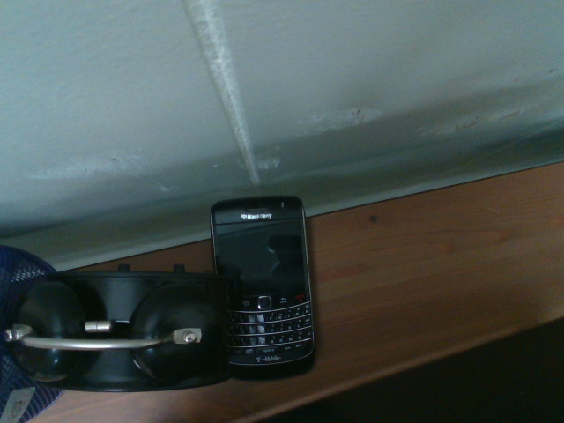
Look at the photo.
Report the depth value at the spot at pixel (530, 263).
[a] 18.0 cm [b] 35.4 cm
[b]
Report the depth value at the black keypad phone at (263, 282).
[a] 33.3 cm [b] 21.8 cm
[a]
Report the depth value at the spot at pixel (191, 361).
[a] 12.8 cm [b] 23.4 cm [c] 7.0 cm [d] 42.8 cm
[b]
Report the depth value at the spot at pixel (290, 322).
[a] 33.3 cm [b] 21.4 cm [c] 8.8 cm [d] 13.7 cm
[a]
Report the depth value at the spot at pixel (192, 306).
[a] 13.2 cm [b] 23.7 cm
[b]
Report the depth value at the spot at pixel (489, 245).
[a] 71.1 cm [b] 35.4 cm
[b]
